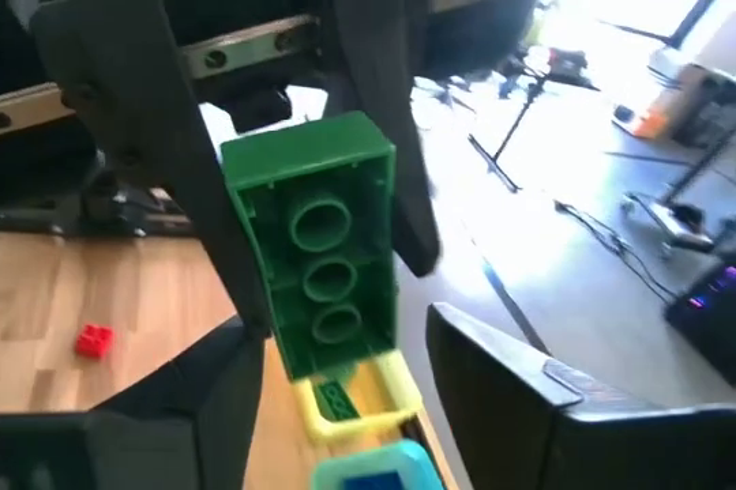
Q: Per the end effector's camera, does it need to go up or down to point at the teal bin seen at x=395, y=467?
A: Down.
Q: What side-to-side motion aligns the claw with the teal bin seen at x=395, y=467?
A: Right by 3.2 inches.
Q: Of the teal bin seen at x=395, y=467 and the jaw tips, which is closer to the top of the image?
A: The jaw tips.
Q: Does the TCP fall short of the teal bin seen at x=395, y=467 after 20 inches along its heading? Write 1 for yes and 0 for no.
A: 0
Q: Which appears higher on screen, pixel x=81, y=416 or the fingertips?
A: The fingertips.
